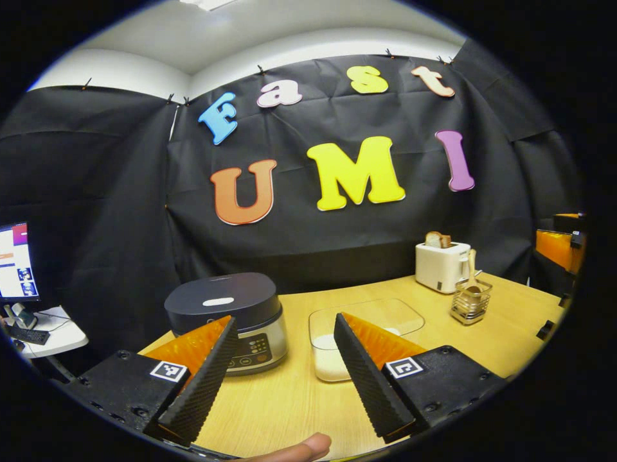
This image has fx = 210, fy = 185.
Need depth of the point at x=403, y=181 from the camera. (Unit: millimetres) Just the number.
655
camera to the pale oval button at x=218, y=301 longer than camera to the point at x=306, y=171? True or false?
false
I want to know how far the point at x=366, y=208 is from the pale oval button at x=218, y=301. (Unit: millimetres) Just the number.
593
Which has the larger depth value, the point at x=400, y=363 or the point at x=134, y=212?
point at x=134, y=212
